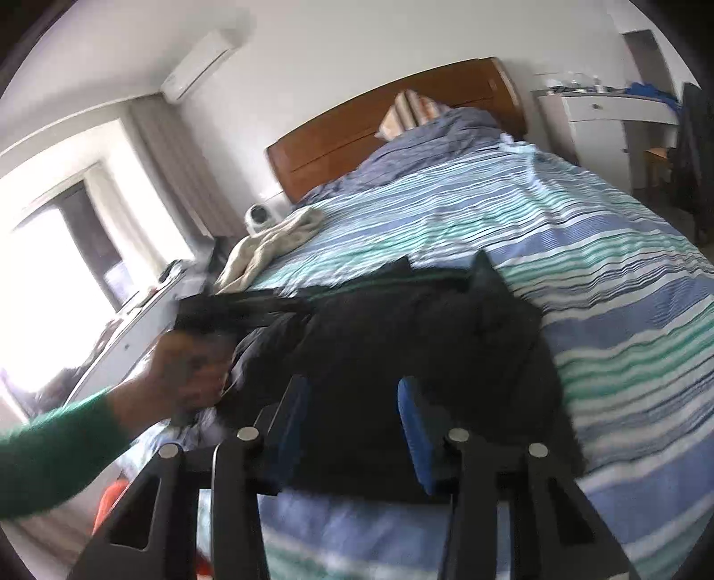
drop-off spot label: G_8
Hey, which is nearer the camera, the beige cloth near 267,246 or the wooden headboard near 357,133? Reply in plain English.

The beige cloth is nearer.

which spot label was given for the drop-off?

the drop-off spot label is G_8.

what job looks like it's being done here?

handling dark clothing on a bed

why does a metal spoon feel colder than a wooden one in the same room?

metal conducts heat away from your hand faster than wood does.

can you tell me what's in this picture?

a bedroom with a striped bed, a dark piece of fabric lying on it, an arm in a green sleeve reaching in from the left, and gripper jaws at the bottom.

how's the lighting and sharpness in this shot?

the window on the left is blown out, and the hand and dark fabric are blurry from motion.

